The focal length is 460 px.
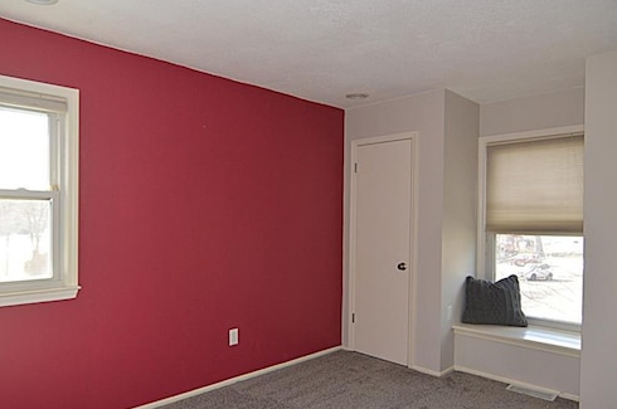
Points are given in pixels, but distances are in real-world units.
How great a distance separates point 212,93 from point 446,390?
2885 mm

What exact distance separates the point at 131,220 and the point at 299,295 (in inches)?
68.2

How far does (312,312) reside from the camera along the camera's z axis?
432 centimetres

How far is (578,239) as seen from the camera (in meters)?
3.84

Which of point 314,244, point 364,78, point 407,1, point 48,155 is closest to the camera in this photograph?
point 407,1

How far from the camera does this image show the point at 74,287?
274 cm

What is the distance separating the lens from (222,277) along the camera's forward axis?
11.7ft

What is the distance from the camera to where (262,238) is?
12.7ft

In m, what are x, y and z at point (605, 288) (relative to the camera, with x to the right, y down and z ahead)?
(1.92, 0.55, 3.01)

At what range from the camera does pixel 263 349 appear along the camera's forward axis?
386 cm

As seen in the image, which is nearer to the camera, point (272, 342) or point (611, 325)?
point (611, 325)

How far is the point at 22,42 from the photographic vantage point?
8.58 ft

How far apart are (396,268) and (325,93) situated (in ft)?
5.51

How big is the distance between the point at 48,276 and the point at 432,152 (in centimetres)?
301

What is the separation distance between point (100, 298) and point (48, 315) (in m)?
0.31

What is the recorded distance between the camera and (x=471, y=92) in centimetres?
398

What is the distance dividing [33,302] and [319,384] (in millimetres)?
2123

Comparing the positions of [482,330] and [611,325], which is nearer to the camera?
[611,325]

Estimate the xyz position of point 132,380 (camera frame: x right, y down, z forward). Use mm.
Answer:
(-1172, 1177, 3026)

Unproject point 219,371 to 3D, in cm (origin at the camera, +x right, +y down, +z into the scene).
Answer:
(-69, 130, 352)

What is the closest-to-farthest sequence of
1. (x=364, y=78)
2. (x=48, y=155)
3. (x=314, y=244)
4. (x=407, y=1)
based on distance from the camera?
(x=407, y=1), (x=48, y=155), (x=364, y=78), (x=314, y=244)

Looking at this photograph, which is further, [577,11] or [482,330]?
[482,330]

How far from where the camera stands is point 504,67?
334cm
